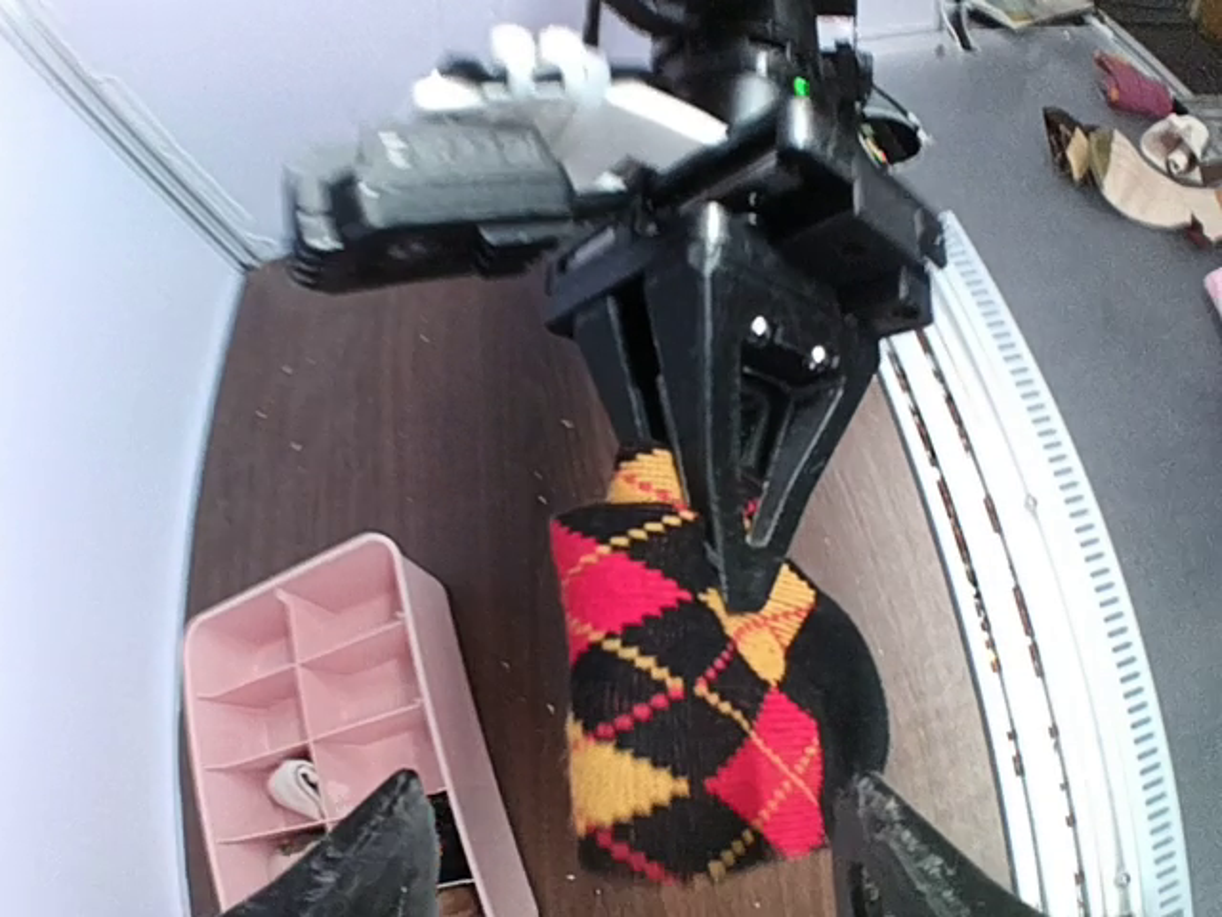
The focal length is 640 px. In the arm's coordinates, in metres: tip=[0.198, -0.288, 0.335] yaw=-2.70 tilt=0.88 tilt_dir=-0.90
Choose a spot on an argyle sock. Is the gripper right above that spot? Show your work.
Argyle sock: pixel (718, 725)
Going straight down, the gripper lands at: (654, 805)
Error right in the image ≈ 0.010 m
Error up in the image ≈ 0.015 m
Image right, in the arm's axes = (cos(yaw), sin(yaw)) = (cos(-2.70), sin(-2.70)) = (-0.904, -0.427)
Image up, in the arm's axes = (-sin(yaw), cos(yaw)) = (0.427, -0.904)
Move = error right * image right + error up * image up = 0.010 * (-0.904, -0.427) + 0.015 * (0.427, -0.904) = (-0.003, -0.018) m
New position = tip + move = (0.198, -0.288) + (-0.003, -0.018) = (0.195, -0.306) m
Length of the move = sqrt((-0.003)^2 + (-0.018)^2) = 0.018 m
Lined up (within 0.02 m)? 0.018 < 0.02, so yes
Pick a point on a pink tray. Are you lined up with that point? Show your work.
Pink tray: pixel (329, 667)
Going straight down, the gripper lands at: (654, 805)
Error right in the image ≈ -0.319 m
Error up in the image ≈ 0.059 m
Image right, in the arm's axes = (cos(yaw), sin(yaw)) = (cos(-2.70), sin(-2.70)) = (-0.904, -0.427)
Image up, in the arm's axes = (-sin(yaw), cos(yaw)) = (0.427, -0.904)
Move = error right * image right + error up * image up = -0.319 * (-0.904, -0.427) + 0.059 * (0.427, -0.904) = (0.314, 0.083) m
New position = tip + move = (0.198, -0.288) + (0.314, 0.083) = (0.512, -0.205) m
Length of the move = sqrt(0.314^2 + 0.083^2) = 0.325 m
Lined up (within 0.02 m)? 0.325 >= 0.02, so no
